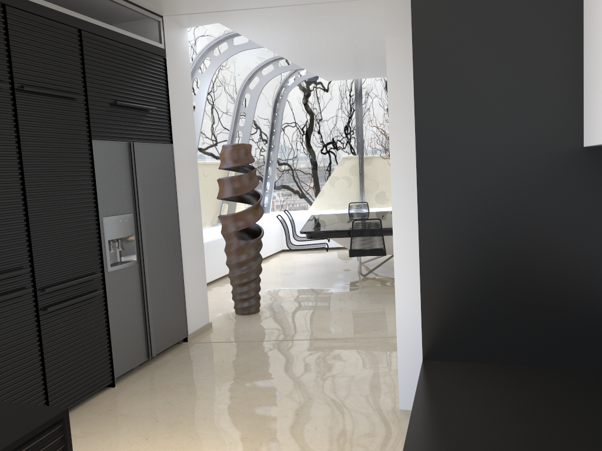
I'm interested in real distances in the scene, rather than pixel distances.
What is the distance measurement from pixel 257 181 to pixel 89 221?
2.19 metres

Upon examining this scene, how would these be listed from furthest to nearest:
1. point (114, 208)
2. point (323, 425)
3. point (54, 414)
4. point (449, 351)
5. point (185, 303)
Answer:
point (185, 303), point (114, 208), point (323, 425), point (449, 351), point (54, 414)

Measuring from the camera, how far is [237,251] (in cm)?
545

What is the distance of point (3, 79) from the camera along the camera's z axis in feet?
9.80

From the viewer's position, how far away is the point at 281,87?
9.27 metres

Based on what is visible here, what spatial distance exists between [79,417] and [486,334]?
2.79m

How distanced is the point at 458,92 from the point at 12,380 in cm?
288

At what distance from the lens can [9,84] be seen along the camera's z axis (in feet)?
9.81

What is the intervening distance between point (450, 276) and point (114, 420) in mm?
2559

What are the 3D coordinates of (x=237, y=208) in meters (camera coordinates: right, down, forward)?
(-1.10, -0.30, 9.10)

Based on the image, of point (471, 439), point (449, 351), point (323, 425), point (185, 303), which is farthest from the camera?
point (185, 303)

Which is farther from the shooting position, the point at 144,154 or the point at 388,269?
the point at 388,269

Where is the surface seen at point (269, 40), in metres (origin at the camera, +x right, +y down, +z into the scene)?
(-0.33, -1.96, 5.54)

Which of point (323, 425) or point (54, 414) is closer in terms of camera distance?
point (54, 414)

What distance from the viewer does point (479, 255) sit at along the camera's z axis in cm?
162

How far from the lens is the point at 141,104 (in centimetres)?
422

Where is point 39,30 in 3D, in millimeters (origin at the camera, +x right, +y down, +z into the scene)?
(-1625, -1213, 3235)

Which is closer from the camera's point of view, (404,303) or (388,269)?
(404,303)

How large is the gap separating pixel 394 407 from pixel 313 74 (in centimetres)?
638

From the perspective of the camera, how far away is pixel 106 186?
149 inches

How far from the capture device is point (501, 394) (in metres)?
1.43

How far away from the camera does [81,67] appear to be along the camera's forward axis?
359 cm

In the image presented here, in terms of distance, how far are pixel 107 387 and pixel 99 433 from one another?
2.42ft
